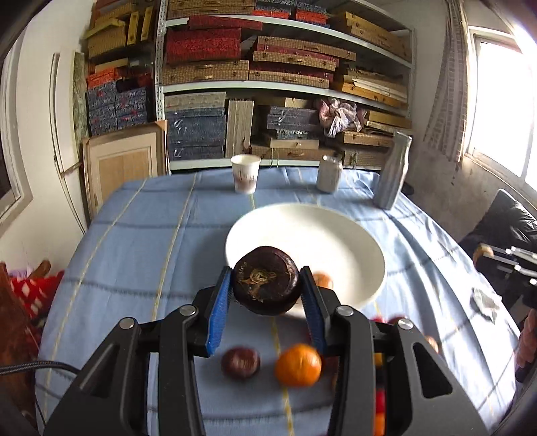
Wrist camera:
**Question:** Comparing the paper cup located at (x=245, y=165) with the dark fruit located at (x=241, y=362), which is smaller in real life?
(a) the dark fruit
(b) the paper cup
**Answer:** (a)

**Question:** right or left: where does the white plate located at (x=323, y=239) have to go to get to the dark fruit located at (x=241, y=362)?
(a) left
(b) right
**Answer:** (a)

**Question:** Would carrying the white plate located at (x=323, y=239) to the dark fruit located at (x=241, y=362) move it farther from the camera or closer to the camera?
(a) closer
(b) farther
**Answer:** (a)

